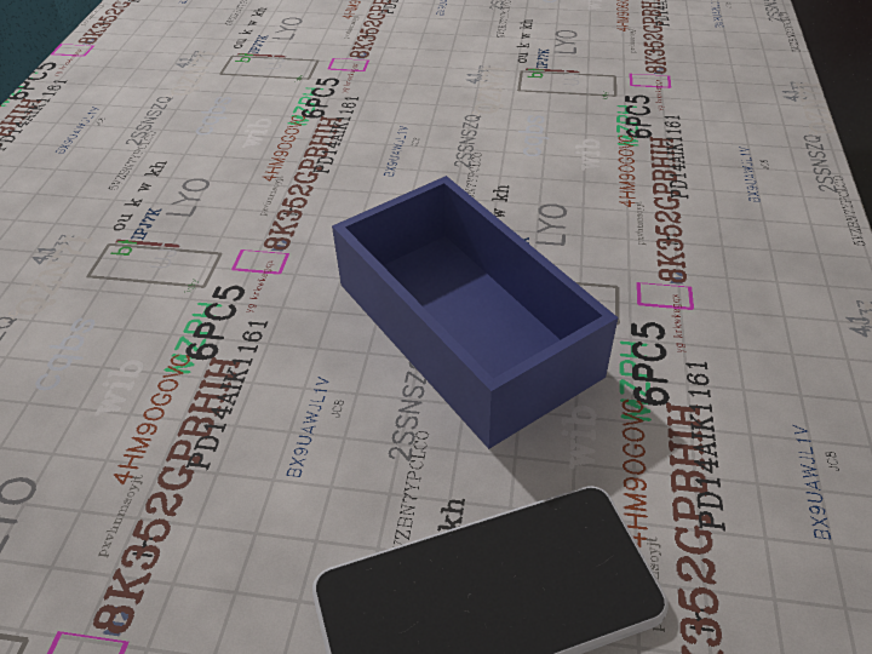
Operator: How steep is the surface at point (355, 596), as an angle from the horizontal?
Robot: 0 degrees
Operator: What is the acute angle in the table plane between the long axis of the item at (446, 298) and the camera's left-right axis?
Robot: 55 degrees
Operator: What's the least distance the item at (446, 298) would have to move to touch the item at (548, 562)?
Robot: 4 centimetres
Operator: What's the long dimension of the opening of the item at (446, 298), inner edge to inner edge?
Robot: 15 centimetres
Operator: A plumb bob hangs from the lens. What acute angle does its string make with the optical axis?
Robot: 43 degrees
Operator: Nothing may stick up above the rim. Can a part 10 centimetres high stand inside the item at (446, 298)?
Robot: No
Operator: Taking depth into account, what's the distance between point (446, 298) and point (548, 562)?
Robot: 19 centimetres
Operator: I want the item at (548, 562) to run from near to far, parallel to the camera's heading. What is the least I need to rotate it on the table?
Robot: 73 degrees
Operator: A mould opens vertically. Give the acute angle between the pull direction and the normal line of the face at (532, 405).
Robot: 90 degrees
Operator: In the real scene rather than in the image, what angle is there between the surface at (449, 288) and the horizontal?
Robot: 0 degrees
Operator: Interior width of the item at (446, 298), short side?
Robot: 7 centimetres
